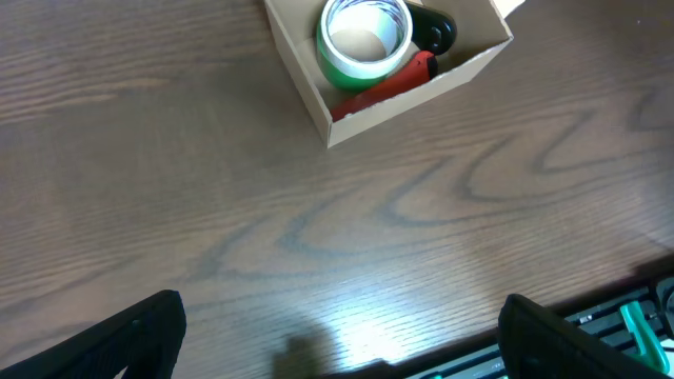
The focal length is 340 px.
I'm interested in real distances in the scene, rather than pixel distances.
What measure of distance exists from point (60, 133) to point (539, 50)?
1.881 ft

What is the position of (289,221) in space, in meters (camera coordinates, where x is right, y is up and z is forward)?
(-0.056, -0.035, 0.381)

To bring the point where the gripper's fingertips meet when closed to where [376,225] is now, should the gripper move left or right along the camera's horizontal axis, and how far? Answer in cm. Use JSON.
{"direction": "right", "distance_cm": 4.3}

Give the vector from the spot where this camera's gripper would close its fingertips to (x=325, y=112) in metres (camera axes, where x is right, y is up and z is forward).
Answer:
(-0.011, 0.103, 0.208)

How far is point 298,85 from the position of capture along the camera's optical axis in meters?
0.385

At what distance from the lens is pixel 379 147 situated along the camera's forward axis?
1.299 ft

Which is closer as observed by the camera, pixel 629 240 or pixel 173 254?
pixel 173 254

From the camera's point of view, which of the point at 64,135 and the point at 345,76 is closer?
the point at 345,76

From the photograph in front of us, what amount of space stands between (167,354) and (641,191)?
1.707ft

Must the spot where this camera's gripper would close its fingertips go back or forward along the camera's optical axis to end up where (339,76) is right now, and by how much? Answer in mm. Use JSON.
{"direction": "forward", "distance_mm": 253}

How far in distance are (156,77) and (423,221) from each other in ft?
1.145

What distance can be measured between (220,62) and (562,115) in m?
0.415

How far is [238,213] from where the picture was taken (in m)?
0.379

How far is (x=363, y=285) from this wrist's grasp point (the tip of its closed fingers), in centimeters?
29.2

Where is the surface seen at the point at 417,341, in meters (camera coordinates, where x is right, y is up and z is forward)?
(0.086, -0.166, 0.373)

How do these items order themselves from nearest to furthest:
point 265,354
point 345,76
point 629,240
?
1. point 345,76
2. point 265,354
3. point 629,240

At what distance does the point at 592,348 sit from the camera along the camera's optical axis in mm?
64

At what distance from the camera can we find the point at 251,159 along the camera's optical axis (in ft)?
1.269

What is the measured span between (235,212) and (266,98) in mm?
135

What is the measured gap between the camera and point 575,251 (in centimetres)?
39.5

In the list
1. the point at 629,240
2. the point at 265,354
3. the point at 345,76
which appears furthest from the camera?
the point at 629,240

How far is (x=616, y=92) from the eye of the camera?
420 mm

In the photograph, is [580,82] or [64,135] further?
[580,82]

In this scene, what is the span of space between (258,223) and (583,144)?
0.397 m

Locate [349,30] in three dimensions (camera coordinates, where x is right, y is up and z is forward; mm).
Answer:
(12, 192, 408)

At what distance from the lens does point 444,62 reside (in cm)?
40.6

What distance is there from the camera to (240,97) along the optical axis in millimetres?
394
